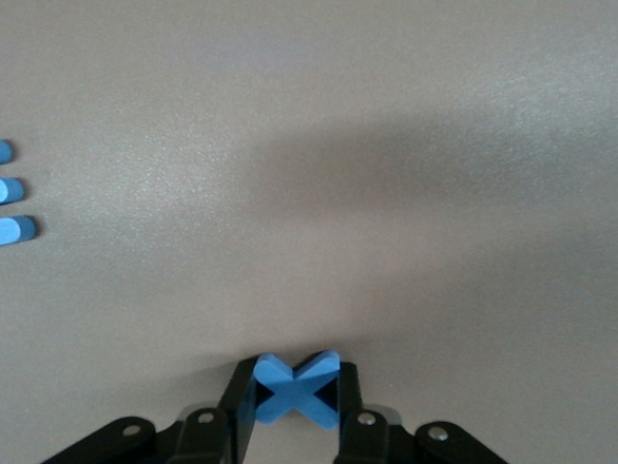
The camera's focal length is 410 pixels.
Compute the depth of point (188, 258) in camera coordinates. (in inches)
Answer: Around 6.0 in.
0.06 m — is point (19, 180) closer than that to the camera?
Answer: no
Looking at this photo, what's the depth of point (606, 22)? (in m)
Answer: 0.138 m, roughly.
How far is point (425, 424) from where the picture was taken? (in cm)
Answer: 11.2 cm, roughly.
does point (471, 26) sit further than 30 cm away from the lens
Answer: no
